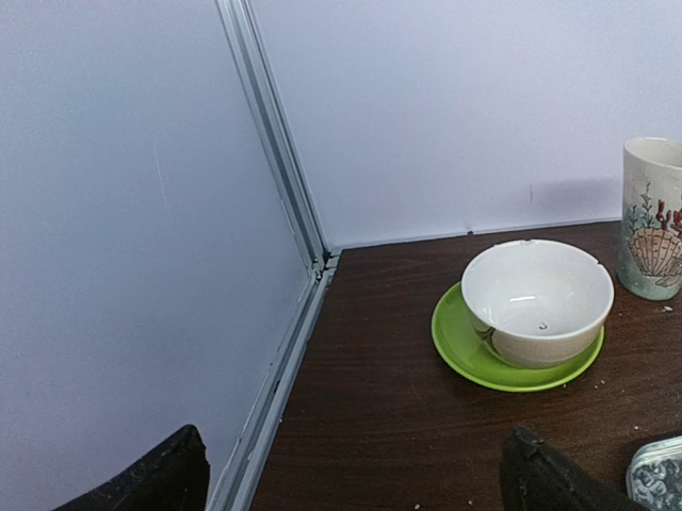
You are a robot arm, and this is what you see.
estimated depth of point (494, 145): 41.0 centimeters
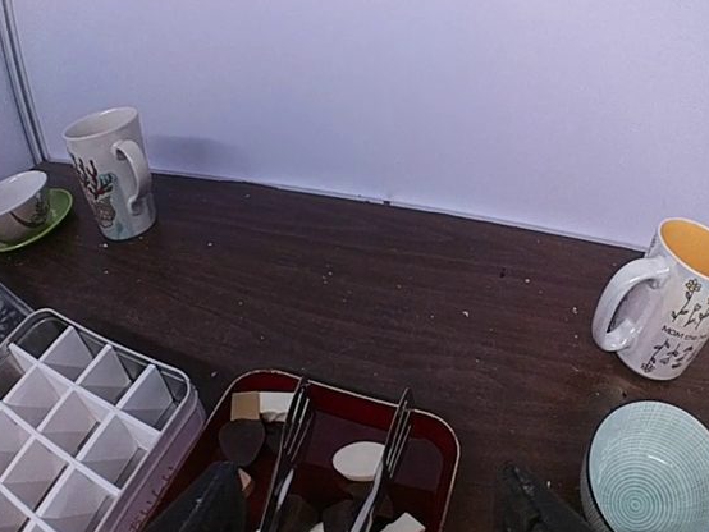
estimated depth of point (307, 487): 25.5 centimeters
